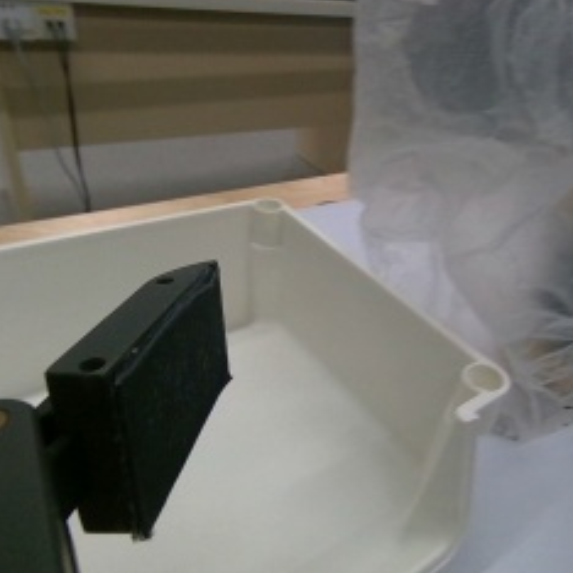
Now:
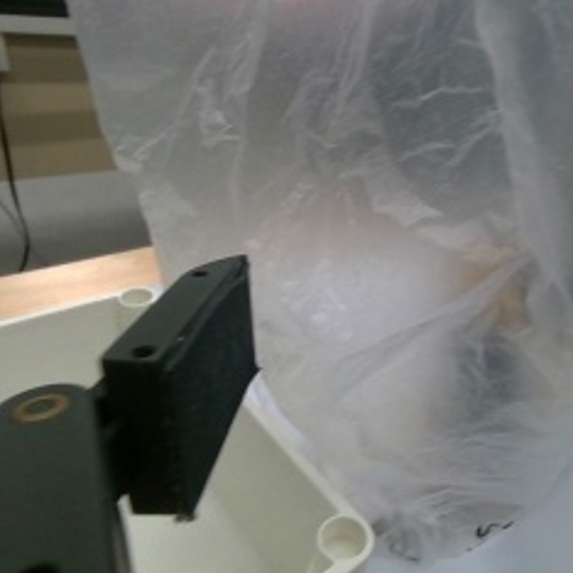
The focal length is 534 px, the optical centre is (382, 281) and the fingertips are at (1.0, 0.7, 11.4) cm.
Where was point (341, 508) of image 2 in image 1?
[478, 358]
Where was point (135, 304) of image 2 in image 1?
[270, 210]
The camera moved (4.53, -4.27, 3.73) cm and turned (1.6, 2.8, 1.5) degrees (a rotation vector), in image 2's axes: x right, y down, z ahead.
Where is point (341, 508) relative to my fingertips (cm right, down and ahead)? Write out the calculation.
In image 1: (478, 358)
Lens distortion: small
With the camera's turn undone = (478, 358) rotated by (-1.6, -2.8, -1.5) degrees = (454, 370)
Shift in y = 370 - 508 = -138 px
Pixels from centre = 370 - 281 = 89 px
Depth = (focal length * move down - pixels from centre * move ahead) / shift = (534 * (-4.27) - 89 * 3.73) / (-138) = (-2280.18 - 331.97) / (-138) = -2612.15 / (-138) = 18.9 cm
Right of the camera = (x - centre x) * depth / focal length = (341 - 382) * 18.9 / 534 = -1.5 cm
Down from the camera = (y - centre y) * depth / focal length = (508 - 281) * 18.9 / 534 = 8.0 cm
Offset = (right, down, depth) - fingertips = (-1.5, 8.0, 18.9) - (1.0, 0.7, 11.4) = (-2.5, 7.3, 7.5) cm
If I closed now, would that point be between the fingertips? no
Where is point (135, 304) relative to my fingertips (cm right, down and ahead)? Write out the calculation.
In image 1: (270, 210)
Lens distortion: small
With the camera's turn undone = (270, 210) rotated by (-1.6, -2.8, -1.5) degrees = (241, 228)
Shift in x = 241 - 135 = 106 px
Pixels from centre = 241 - 382 = -141 px
Depth = (focal length * move right - pixels from centre * move ahead) / shift = (534 * 4.53 - (-141) * 3.73) / 106 = (2419.02 - (-525.93)) / 106 = 2944.95 / 106 = 27.8 cm
Right of the camera = (x - centre x) * depth / focal length = (135 - 382) * 27.8 / 534 = -12.9 cm
Down from the camera = (y - centre y) * depth / focal length = (304 - 281) * 27.8 / 534 = 1.2 cm
Offset = (right, down, depth) - fingertips = (-12.9, 1.2, 27.8) - (1.0, 0.7, 11.4) = (-13.9, 0.5, 16.4) cm
If I closed now, would that point be between the fingertips? no
